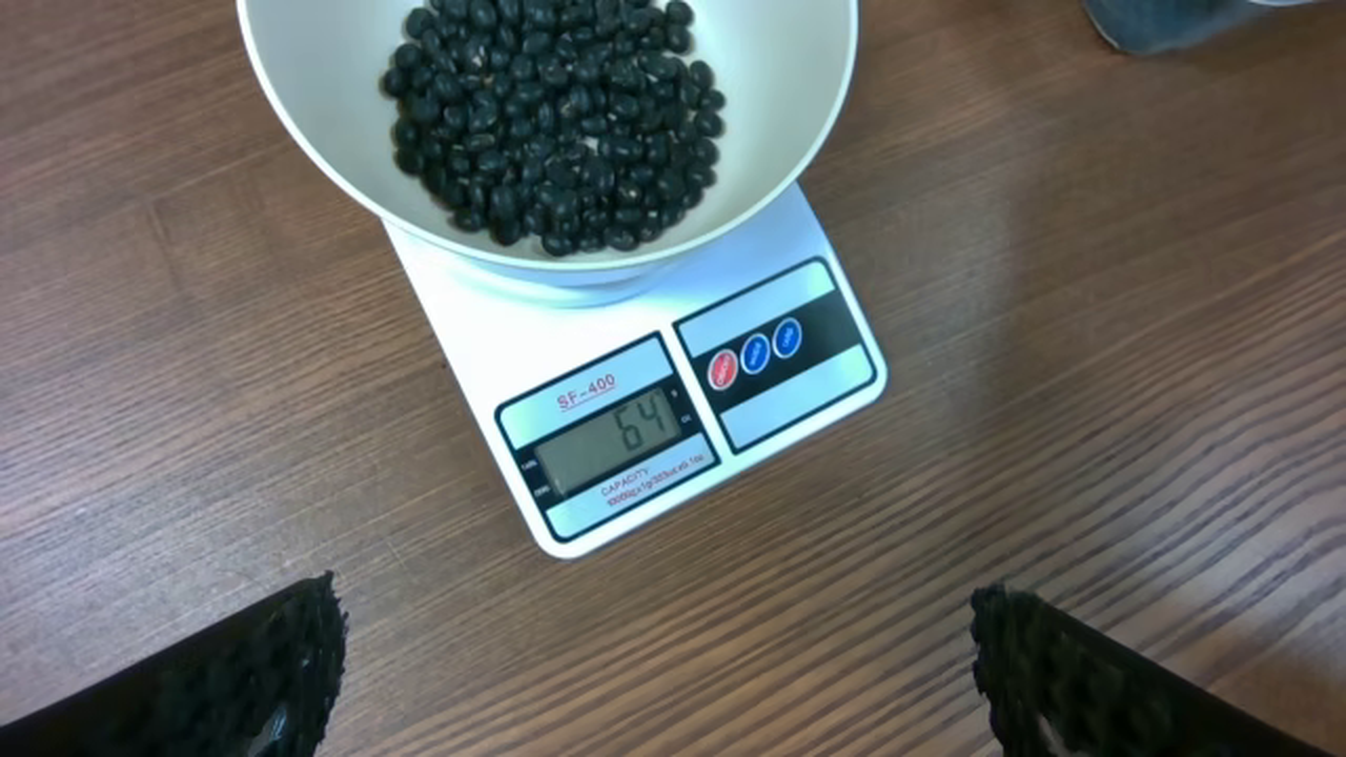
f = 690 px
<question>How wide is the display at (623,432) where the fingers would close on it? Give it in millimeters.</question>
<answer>19 mm</answer>
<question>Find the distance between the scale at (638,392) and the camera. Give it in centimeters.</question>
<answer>25.4 cm</answer>
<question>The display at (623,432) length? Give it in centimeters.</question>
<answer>5.0 cm</answer>
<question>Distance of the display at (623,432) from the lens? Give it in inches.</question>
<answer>9.9 in</answer>
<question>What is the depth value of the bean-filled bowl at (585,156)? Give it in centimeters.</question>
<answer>23.8 cm</answer>
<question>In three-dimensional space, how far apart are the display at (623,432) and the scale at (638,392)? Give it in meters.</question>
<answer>0.016 m</answer>
